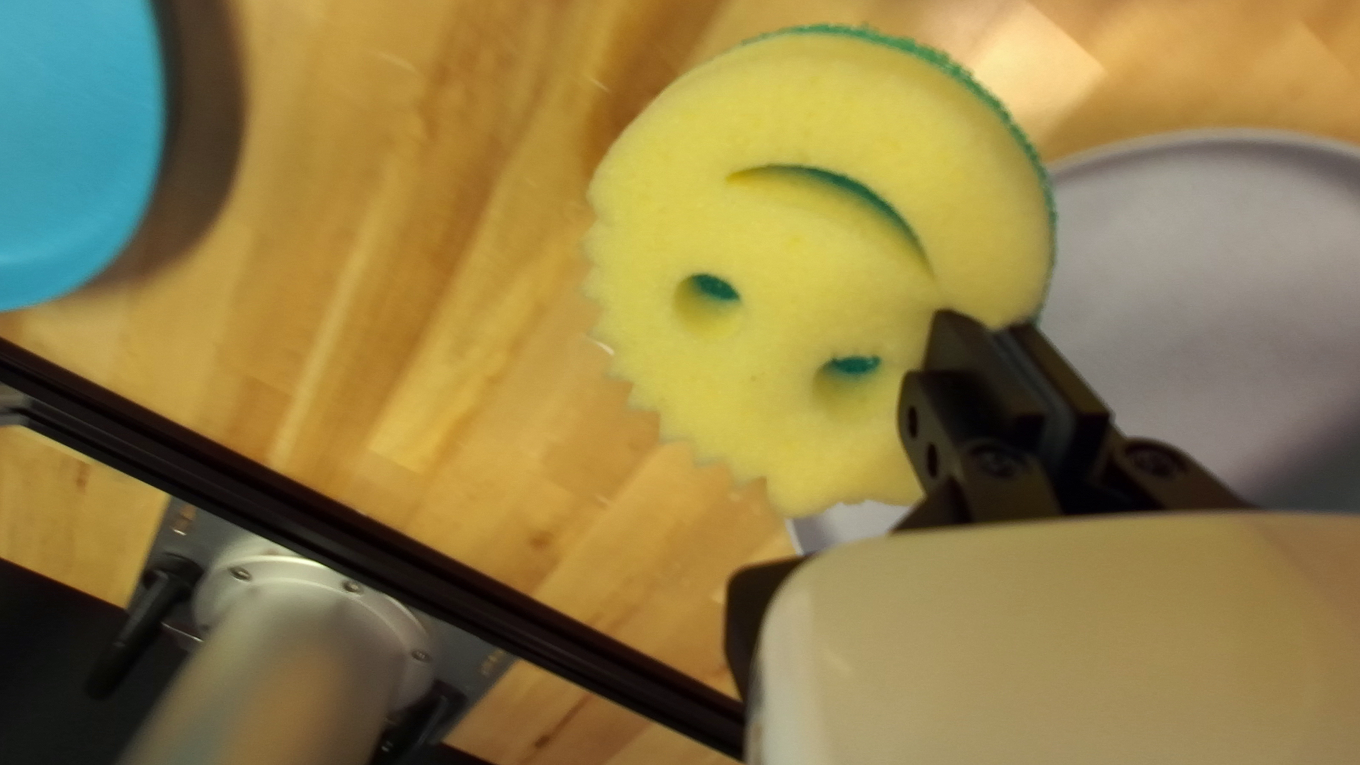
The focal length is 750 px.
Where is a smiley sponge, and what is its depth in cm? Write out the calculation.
Location: (794, 341)
Edges: (688, 443), (934, 51)
Size in the image = √((934 - 688)² + (443 - 51)²) = 463 px
Actual size ≈ 9.4 cm
Distance from the camera = focal length · actual size / size in the image = 750 · 9.4 / 463 = 15.2 cm
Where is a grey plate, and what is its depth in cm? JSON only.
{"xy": [1204, 283], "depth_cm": 25.5}
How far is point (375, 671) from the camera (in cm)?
35.5
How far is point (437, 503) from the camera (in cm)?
34.8
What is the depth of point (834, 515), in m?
0.322
